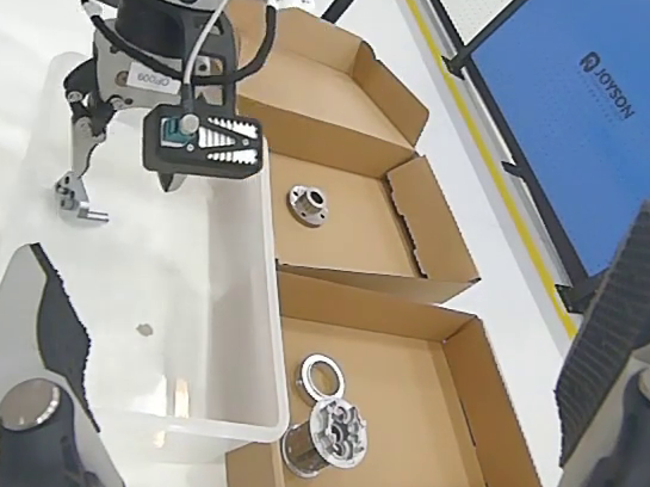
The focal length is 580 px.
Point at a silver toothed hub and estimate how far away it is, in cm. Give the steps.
Location: (330, 436)
Opposite edges: (315, 405), (330, 466)
Apparent size = √((330 − 315)² + (466 − 405)²) = 63 px
Actual size ≈ 4.7 cm
Distance = focal length × actual size ÷ apparent size = 580 × 4.7 ÷ 63 = 43.3 cm
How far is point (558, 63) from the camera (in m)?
3.306
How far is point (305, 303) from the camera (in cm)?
58.2
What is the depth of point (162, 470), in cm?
40.1
